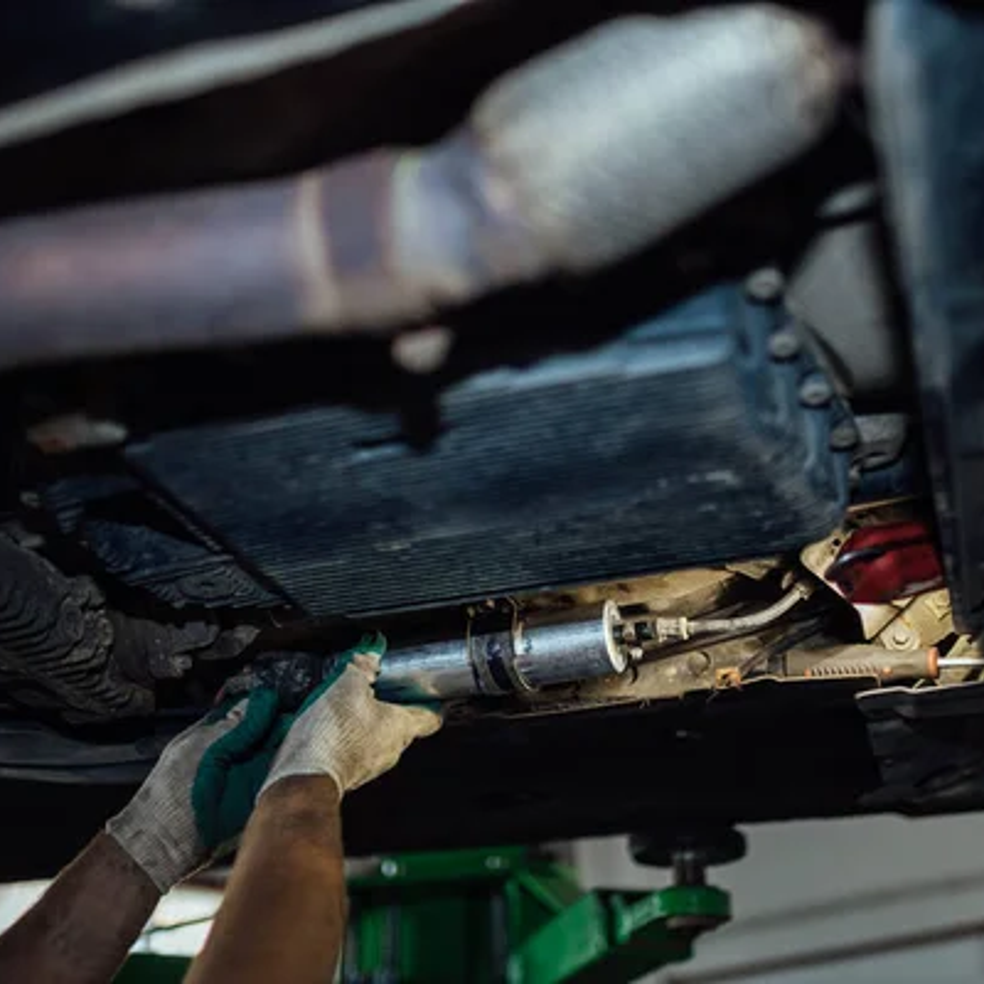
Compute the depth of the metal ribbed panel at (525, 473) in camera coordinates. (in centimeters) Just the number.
132.8

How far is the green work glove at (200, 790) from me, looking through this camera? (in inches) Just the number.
65.9

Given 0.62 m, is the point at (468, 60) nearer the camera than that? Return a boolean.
False

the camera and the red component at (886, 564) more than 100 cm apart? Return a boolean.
True

